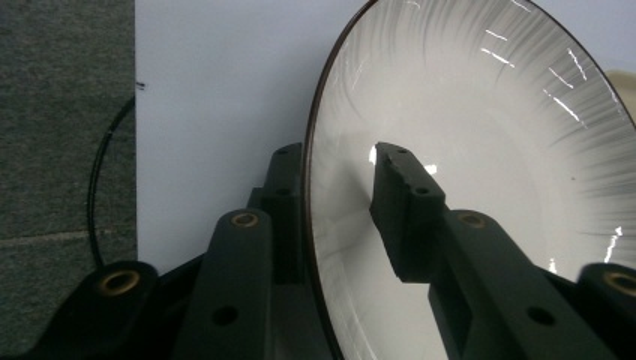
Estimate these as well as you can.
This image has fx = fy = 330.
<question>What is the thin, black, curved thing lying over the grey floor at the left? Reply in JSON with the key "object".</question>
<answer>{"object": "cable"}</answer>
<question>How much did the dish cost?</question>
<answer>Can't tell from the photo.</answer>
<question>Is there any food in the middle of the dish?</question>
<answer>No, the middle of the dish is empty.</answer>
<question>18 cm: is the plate seen at column 465, row 150 farther than that from the camera?</question>
<answer>No.</answer>
